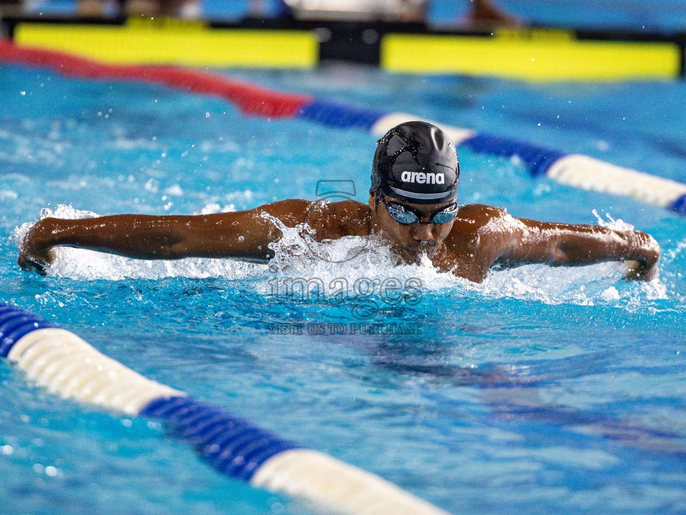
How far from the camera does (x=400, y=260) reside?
6387 mm

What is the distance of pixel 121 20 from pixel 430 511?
52.1 ft

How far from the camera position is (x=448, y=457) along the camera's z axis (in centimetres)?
439

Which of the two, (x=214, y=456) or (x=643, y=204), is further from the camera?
(x=643, y=204)

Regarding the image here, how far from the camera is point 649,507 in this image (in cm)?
398

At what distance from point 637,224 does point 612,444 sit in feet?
16.3

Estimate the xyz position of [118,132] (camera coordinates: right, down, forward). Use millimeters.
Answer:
(-1578, -883, 12806)

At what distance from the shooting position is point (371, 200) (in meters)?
6.25

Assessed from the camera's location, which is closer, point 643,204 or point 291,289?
point 291,289

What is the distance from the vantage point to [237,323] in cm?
609

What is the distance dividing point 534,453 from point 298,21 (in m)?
15.7

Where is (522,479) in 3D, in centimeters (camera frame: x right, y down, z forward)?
(41, 51, 419)

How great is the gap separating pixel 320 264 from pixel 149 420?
2.01m

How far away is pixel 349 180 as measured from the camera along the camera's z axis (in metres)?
7.92

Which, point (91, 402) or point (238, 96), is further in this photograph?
point (238, 96)

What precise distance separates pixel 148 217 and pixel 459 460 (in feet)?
6.47

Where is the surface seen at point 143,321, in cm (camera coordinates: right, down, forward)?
(-66, 21, 604)

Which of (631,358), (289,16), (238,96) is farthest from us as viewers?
(289,16)

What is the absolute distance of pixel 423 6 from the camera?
2239 cm

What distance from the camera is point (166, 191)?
9.96 m

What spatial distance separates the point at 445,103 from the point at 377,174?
10.6 meters

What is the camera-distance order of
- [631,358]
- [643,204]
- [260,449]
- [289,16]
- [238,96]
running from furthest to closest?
[289,16] > [238,96] > [643,204] > [631,358] > [260,449]

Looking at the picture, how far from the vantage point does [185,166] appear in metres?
11.1
